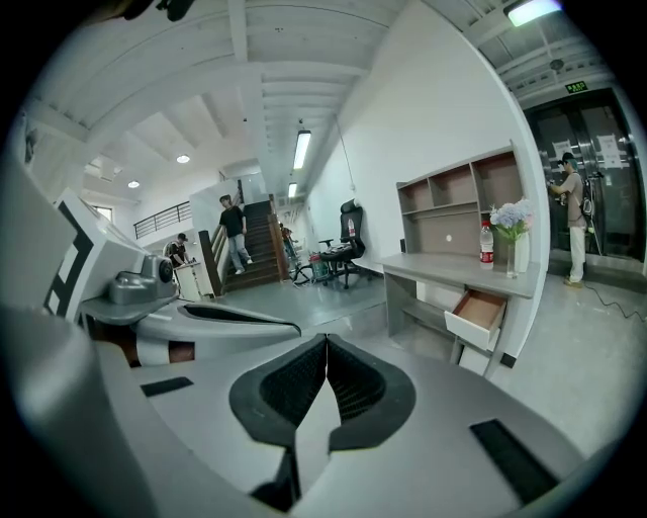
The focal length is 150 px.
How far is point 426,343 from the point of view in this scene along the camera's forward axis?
3.391 ft

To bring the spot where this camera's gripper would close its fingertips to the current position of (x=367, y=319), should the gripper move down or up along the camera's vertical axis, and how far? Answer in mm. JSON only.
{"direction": "down", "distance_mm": 498}

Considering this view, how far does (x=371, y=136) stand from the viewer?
4.512 ft

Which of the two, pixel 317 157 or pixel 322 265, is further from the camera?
pixel 317 157

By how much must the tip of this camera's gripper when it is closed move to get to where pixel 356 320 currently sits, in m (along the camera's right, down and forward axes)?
(0.269, 0.492, 1.186)

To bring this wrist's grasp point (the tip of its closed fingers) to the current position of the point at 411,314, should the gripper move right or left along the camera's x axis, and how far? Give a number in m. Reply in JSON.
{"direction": "right", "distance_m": 0.684}

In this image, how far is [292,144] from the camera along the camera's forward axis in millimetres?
2440

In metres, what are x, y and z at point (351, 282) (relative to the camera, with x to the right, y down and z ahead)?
(0.340, 0.330, 2.102)

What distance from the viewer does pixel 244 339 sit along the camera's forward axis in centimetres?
7.3

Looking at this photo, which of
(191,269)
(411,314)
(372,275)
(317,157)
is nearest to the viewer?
(411,314)

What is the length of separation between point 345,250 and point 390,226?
64.7cm

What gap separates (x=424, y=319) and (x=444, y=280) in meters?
0.521

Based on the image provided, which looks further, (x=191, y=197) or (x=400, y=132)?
(x=191, y=197)

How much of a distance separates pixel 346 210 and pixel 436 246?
4.705 feet

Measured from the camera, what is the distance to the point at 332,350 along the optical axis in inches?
3.72

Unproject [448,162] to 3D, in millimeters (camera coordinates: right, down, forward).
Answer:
(815, -653, 755)

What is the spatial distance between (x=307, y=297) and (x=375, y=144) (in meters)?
1.958

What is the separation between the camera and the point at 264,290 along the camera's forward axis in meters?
2.492

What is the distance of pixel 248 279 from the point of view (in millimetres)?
2895

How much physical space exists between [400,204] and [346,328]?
1153mm

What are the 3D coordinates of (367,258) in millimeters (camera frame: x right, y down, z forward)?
(582, -12, 2146)

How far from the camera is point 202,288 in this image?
251.0cm

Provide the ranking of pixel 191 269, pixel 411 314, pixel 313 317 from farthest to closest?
pixel 191 269 → pixel 313 317 → pixel 411 314

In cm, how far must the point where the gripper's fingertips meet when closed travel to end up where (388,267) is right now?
105.0

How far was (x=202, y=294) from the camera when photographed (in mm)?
2527

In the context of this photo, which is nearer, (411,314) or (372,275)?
(411,314)

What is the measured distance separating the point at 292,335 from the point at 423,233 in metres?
1.346
